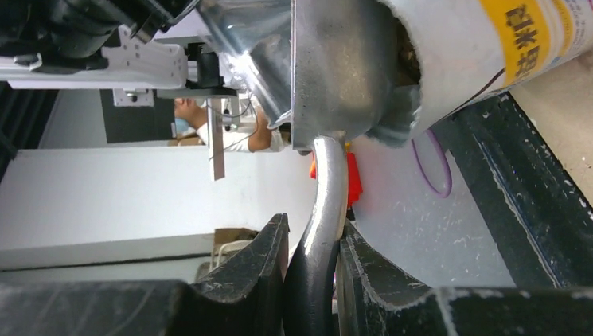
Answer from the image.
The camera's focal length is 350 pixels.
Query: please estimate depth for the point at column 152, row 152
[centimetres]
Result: About 297.3 cm.
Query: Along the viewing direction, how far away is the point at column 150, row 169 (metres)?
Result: About 2.862 m.
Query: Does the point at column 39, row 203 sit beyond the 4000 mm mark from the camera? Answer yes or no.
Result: No.
